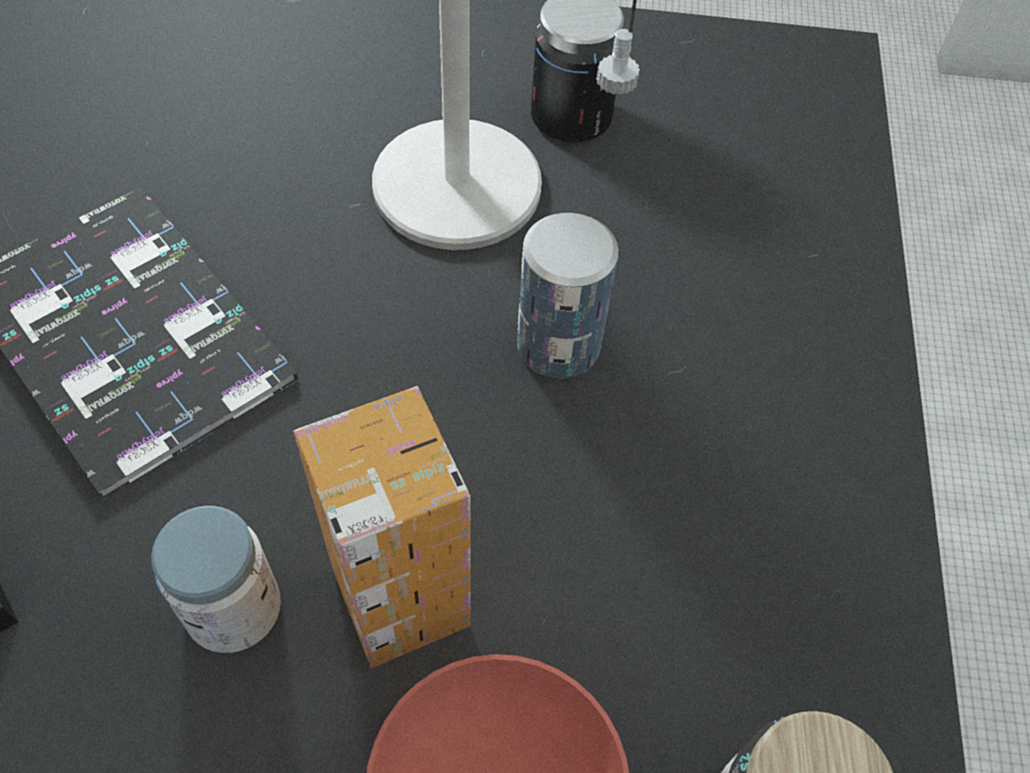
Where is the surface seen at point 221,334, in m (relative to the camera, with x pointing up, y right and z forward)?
(0.040, -0.226, 0.792)

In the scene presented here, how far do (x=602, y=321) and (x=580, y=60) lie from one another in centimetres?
24.2

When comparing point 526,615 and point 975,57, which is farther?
point 975,57

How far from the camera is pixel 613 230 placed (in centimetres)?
87.9

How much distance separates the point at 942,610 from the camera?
0.705 metres

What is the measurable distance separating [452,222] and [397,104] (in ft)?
0.544

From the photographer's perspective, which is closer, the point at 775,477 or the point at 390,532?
the point at 390,532

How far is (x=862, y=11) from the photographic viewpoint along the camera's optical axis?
8.278 ft

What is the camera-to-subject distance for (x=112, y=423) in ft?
2.450

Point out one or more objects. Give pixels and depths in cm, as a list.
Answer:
- bolt (619, 66): 71.6 cm
- can (565, 294): 70.2 cm

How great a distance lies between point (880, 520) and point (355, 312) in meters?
0.428

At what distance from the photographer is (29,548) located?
2.311 ft

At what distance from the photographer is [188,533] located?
609 millimetres

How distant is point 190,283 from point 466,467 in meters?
0.272

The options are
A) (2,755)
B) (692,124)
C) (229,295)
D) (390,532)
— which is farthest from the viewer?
(692,124)

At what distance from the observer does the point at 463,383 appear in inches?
31.09

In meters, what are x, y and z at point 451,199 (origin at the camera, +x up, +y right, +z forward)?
(0.158, -0.054, 0.872)

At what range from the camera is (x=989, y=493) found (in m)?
1.814
